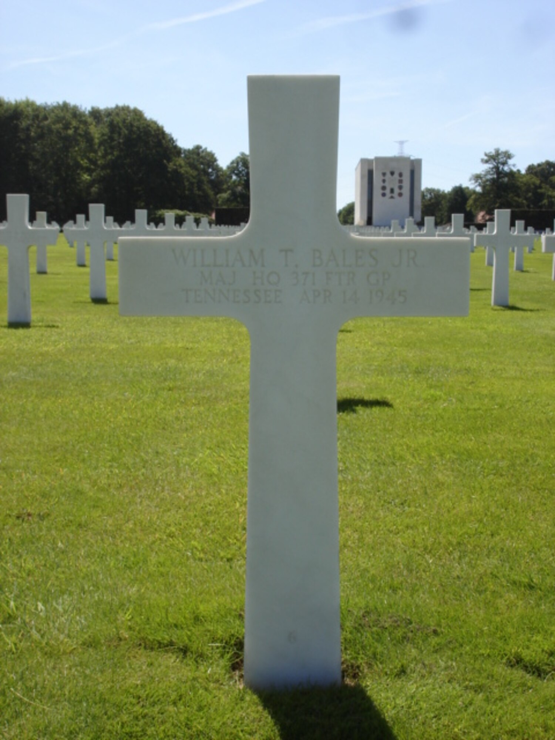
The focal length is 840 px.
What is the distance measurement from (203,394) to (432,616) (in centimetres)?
444

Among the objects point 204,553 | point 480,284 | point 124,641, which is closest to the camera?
point 124,641

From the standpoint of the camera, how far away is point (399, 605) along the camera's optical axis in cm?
338

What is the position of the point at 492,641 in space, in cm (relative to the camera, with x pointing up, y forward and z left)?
(-101, 312, -80)

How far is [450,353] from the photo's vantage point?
33.1ft

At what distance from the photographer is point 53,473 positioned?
202 inches

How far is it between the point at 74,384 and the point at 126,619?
4858 millimetres

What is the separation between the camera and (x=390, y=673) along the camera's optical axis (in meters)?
2.96

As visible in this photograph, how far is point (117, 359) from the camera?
30.9 feet

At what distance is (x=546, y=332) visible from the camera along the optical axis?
1218 cm

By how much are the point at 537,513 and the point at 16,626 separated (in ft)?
8.83

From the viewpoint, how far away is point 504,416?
6734 millimetres

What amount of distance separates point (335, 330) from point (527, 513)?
222cm

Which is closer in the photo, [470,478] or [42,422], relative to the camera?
[470,478]

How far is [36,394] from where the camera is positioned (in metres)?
7.46

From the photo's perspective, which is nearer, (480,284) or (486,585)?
(486,585)

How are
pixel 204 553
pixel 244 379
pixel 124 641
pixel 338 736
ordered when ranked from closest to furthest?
pixel 338 736 < pixel 124 641 < pixel 204 553 < pixel 244 379

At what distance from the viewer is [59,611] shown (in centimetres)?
333

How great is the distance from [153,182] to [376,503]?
2495 inches

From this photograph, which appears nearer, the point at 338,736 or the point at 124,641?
the point at 338,736

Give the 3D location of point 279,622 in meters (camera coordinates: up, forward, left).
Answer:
(-0.85, 2.82, -0.01)

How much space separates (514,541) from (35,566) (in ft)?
7.43

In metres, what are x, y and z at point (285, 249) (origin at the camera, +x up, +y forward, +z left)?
(0.39, 2.72, -0.03)
